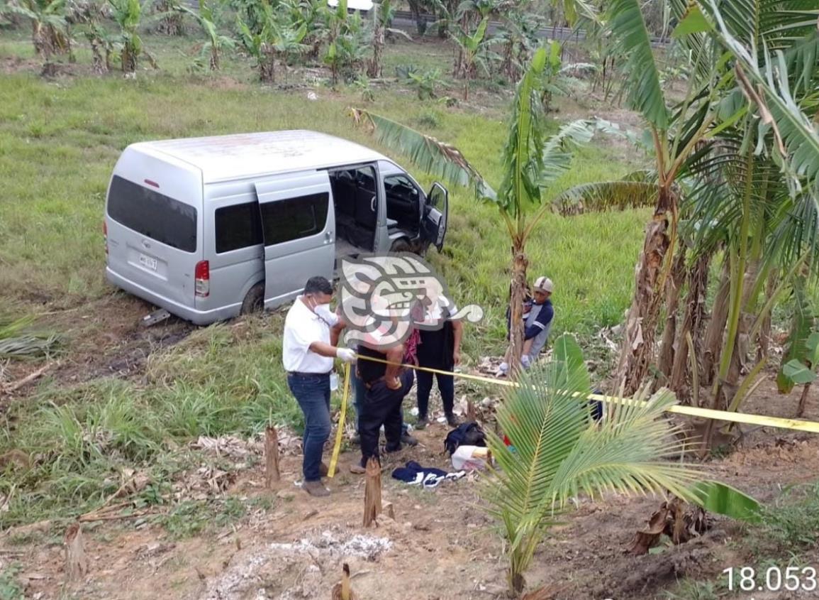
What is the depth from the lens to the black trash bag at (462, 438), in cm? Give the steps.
Edge pixels: (443, 444), (485, 434)
Physical size across the view ≈ 33.9 cm
Size in the image = √((485 - 443)² + (444 - 434)²) = 43 px
Focal length ≈ 750 px
Distance from the camera = focal length · physical size / size in the image = 750 · 33.9 / 43 = 591.3 cm
